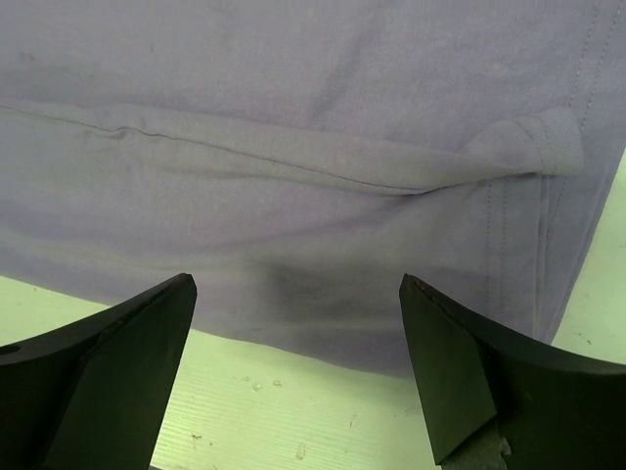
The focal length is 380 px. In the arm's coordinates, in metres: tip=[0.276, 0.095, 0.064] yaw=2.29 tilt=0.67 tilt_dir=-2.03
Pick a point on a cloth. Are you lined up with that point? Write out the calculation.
Cloth: pixel (296, 154)
Where the gripper would land, going straight down: (330, 246)
Gap right in the image: about -0.017 m
Gap up in the image: about 0.047 m
Image right, in the arm's axes = (cos(yaw), sin(yaw)) = (cos(2.29), sin(2.29)) = (-0.659, 0.752)
Image up, in the arm's axes = (-sin(yaw), cos(yaw)) = (-0.752, -0.659)
Move = gap right * image right + gap up * image up = -0.017 * (-0.659, 0.752) + 0.047 * (-0.752, -0.659) = (-0.024, -0.044) m
New position = tip + move = (0.276, 0.095) + (-0.024, -0.044) = (0.252, 0.051) m
Distance to move = sqrt((-0.024)^2 + (-0.044)^2) = 0.050 m
Lined up (within 0.02 m)? 0.050 >= 0.02, so no
